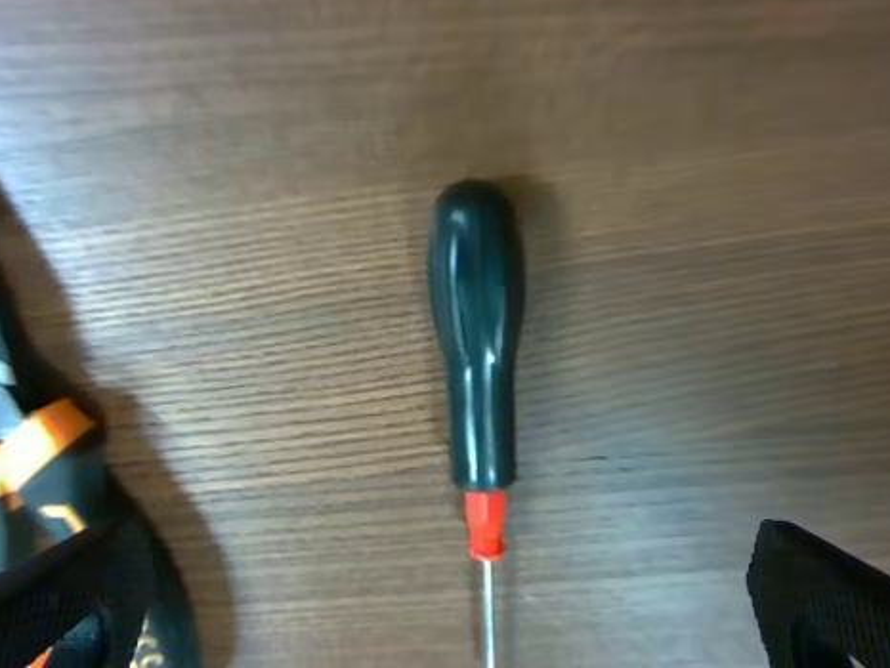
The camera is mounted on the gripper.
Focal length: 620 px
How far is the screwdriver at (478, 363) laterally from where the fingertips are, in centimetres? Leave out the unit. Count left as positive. -0.6
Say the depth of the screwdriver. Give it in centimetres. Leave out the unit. 14.9
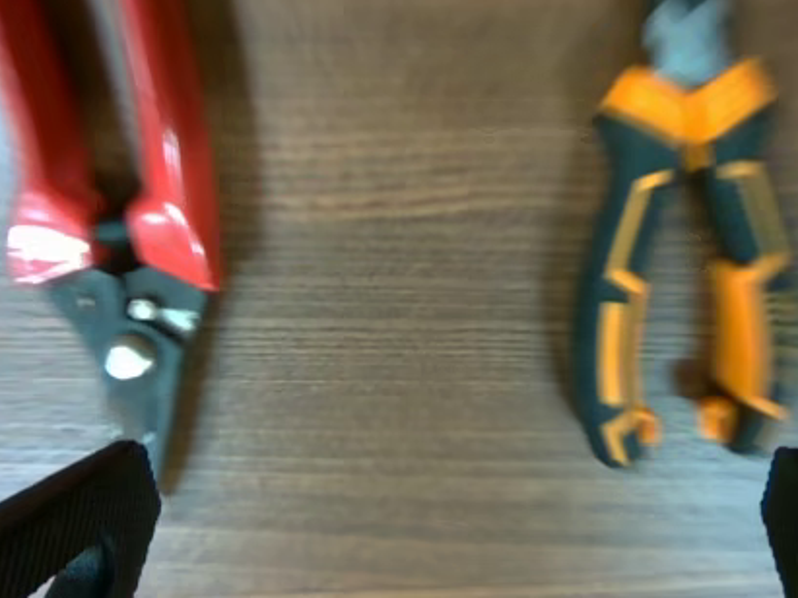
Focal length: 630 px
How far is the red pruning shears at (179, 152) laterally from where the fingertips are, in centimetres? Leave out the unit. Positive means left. 6.7
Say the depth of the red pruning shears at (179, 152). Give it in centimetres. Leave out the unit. 14.8
